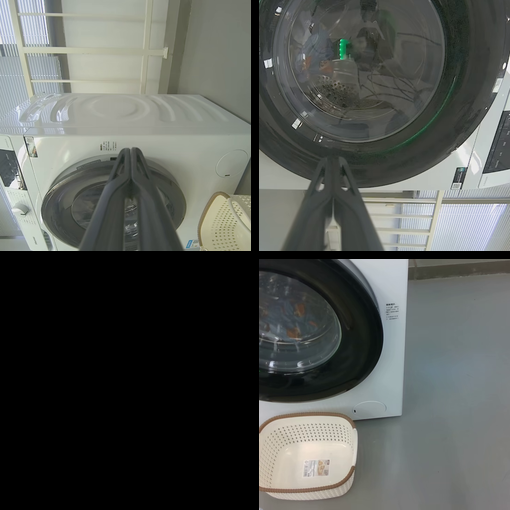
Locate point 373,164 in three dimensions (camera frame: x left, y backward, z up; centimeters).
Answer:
(2.1, -39.3, -7.3)

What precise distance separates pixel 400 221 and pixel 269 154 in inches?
57.90

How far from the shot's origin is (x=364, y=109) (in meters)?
0.401

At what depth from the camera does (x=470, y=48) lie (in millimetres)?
323

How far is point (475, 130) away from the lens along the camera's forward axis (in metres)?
0.412

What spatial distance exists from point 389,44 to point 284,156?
27.2 cm

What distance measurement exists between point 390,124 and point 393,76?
88mm

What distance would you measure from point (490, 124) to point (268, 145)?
15.69 inches

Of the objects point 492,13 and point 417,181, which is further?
point 417,181

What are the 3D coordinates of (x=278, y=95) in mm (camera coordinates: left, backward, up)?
(183, -334, 54)

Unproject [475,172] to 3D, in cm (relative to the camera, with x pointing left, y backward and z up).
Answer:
(-17.9, -46.4, -9.4)

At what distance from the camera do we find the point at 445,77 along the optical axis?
35.8cm

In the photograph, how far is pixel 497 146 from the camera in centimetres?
44.1

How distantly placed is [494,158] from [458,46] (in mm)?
243

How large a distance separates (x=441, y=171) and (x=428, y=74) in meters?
0.202

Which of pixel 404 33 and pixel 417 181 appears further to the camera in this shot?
pixel 417 181

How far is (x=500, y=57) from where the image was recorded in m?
0.319

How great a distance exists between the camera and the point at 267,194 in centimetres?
84.3

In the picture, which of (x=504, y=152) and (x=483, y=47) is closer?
(x=483, y=47)

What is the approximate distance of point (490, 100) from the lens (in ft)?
1.121

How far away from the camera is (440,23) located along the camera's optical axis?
1.090 feet
